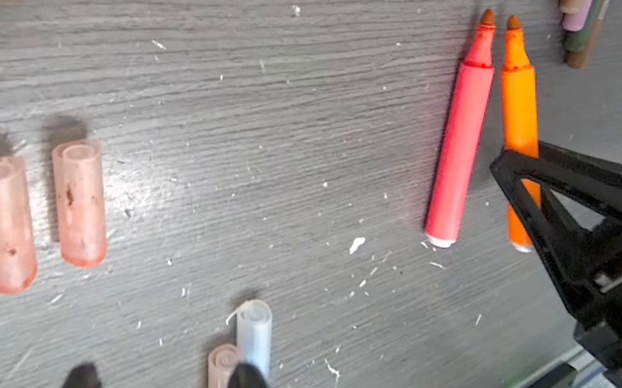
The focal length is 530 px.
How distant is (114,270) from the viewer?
18.6 cm

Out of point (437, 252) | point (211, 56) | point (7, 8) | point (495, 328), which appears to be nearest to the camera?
point (7, 8)

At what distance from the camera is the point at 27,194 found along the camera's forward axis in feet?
0.442

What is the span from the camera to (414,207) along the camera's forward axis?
32.1cm

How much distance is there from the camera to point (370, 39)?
23.8 cm

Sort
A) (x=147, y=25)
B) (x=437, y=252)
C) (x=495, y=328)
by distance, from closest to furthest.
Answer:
(x=147, y=25) → (x=437, y=252) → (x=495, y=328)

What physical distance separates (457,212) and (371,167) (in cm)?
6.8

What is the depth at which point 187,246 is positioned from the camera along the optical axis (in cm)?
20.7

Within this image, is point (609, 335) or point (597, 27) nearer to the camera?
point (609, 335)

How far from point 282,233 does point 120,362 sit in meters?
0.086

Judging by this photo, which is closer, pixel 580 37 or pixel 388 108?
pixel 388 108

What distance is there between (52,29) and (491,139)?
0.278 metres

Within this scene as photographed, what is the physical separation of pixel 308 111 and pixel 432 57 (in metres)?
0.083

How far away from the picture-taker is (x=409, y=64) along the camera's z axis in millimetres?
266

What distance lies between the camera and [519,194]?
1.058 ft

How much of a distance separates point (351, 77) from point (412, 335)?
19.3cm

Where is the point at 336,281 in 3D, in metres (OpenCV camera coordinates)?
(0.009, 0.040, 0.293)

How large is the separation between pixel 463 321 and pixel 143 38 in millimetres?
330

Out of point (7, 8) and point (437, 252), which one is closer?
point (7, 8)

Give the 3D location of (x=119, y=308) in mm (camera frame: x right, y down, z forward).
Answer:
(-71, 41, 195)

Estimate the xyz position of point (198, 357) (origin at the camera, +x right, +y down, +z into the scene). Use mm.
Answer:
(-50, 66, 239)

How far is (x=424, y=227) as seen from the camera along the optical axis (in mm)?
336

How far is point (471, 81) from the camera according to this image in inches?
11.39
